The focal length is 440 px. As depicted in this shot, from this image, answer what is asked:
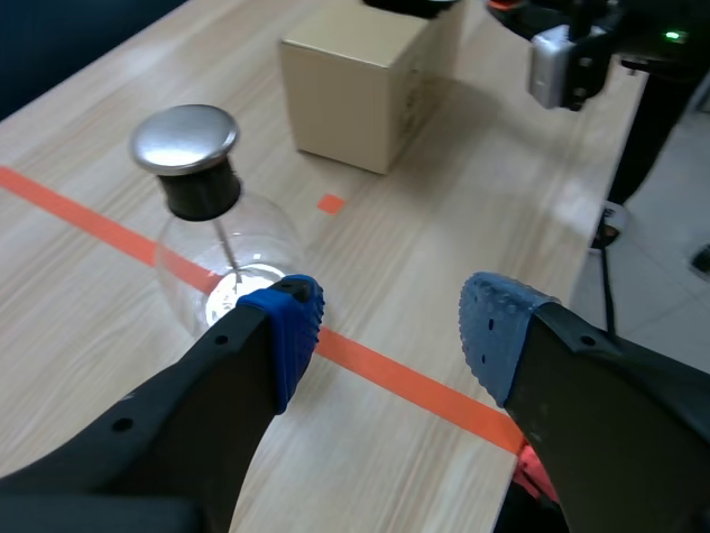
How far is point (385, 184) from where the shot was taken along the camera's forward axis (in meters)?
0.394

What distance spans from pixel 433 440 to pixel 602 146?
0.318 meters

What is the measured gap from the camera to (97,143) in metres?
0.448

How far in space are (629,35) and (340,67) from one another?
0.196 meters

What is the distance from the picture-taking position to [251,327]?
0.346ft

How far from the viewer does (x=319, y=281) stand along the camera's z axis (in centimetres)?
33.8

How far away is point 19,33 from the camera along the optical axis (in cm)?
51.5

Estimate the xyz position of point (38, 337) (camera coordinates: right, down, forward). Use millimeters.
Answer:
(-232, 52, 321)

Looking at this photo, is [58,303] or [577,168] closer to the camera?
[58,303]

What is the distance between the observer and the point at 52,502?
0.054m

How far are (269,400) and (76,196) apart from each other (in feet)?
1.256

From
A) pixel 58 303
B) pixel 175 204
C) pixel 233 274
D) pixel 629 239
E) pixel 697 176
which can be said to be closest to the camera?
pixel 175 204

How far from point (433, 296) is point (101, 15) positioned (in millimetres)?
565

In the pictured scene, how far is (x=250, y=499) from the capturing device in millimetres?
251

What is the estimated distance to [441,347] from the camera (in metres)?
0.301

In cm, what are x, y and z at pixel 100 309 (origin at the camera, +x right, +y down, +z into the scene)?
(-19.3, 3.2, 33.2)

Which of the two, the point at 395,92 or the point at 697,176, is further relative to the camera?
the point at 697,176

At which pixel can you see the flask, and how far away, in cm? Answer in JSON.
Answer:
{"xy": [208, 245], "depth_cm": 24.0}
